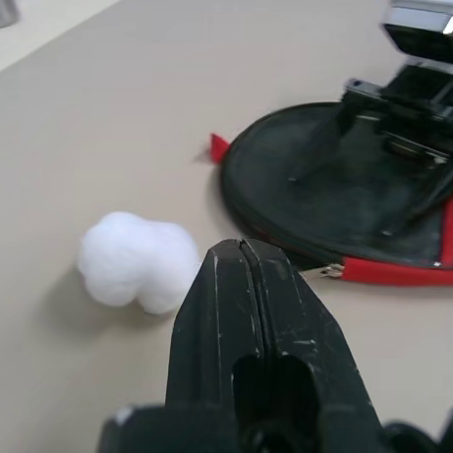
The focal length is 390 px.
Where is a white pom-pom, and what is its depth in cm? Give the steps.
Location: (134, 256)
Endpoints: (128, 302), (148, 220)
Apparent span = √((148 − 128)² + (302 − 220)²) = 84 px
True span ≈ 4.3 cm
Distance = focal length × true span / apparent span = 390 × 4.3 / 84 = 20.0 cm
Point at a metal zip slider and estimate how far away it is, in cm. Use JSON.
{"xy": [335, 270], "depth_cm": 21.9}
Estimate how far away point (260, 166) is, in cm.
28.5
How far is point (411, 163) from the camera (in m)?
0.27
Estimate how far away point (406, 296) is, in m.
0.22
